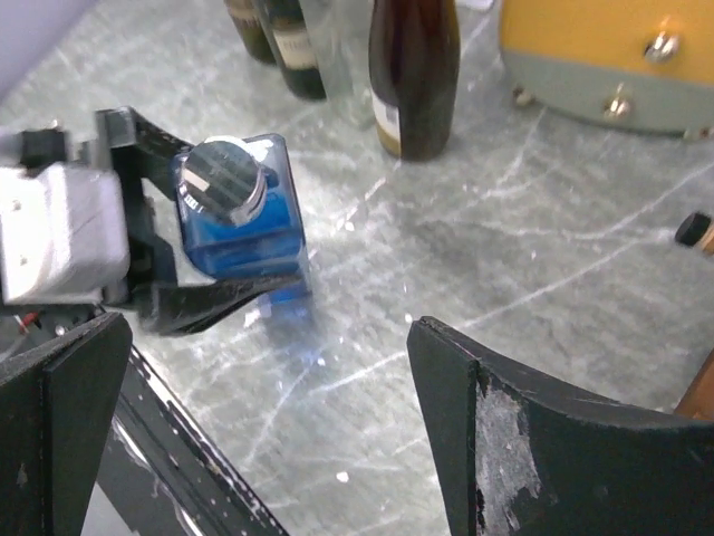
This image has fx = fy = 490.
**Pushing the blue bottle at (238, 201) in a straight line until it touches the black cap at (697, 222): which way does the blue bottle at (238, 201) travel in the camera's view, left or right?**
right

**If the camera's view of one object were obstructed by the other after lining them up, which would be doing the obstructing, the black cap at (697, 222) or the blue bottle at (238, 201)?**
the blue bottle

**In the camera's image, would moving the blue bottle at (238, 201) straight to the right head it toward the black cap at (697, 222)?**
yes

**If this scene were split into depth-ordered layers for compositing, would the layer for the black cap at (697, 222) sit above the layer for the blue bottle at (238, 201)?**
no

